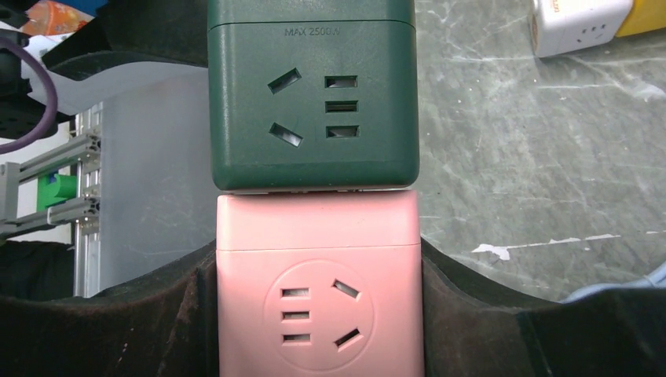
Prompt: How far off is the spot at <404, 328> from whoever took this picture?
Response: Roughly 0.094 metres from the viewpoint.

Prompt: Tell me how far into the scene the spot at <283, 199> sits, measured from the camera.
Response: Estimated at 0.094 metres.

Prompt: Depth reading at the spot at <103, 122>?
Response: 0.644 metres.

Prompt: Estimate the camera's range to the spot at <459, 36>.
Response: Approximately 0.355 metres.

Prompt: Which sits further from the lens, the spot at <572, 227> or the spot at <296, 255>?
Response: Looks like the spot at <572, 227>.

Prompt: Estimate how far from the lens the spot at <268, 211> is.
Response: The spot at <268, 211> sits about 0.094 metres away.

